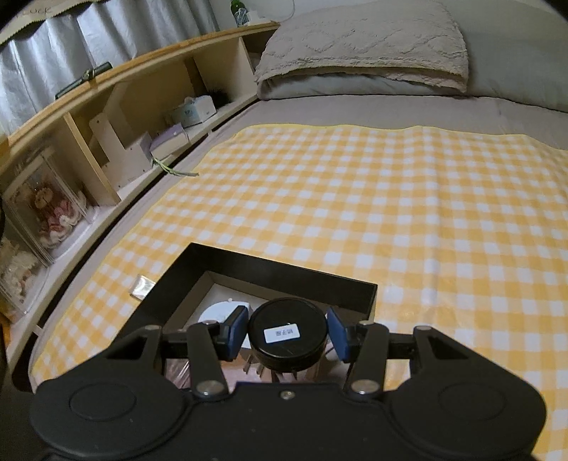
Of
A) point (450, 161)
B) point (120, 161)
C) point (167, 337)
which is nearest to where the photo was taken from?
point (167, 337)

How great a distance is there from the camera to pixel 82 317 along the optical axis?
30.3 centimetres

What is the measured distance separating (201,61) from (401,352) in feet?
3.836

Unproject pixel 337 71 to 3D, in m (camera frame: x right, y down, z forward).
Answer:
(0.150, -0.556, 0.700)

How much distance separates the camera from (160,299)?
24.2 cm

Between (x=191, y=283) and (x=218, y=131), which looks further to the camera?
(x=218, y=131)

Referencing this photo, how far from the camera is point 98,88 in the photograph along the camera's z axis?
0.378 metres

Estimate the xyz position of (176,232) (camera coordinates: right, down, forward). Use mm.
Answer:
(-184, -22, 403)

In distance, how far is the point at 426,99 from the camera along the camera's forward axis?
61.2 cm

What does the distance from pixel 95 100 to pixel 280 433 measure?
28.17 inches

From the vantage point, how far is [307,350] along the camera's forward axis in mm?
116

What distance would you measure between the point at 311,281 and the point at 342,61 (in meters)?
0.753

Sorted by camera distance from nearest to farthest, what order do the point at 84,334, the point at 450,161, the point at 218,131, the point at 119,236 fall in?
the point at 84,334
the point at 450,161
the point at 119,236
the point at 218,131

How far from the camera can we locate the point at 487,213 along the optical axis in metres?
0.280

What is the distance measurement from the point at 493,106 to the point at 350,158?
1.720 ft

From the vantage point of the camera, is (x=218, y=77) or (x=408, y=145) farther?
(x=218, y=77)

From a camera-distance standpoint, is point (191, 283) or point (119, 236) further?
point (119, 236)

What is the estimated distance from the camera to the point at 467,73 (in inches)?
19.93

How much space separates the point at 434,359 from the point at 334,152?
478 millimetres

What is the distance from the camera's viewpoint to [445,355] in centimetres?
7.1

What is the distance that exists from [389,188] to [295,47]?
64.8cm

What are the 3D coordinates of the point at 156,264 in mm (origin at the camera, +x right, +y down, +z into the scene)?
(-199, 27, 357)

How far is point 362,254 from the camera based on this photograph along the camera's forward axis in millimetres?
300
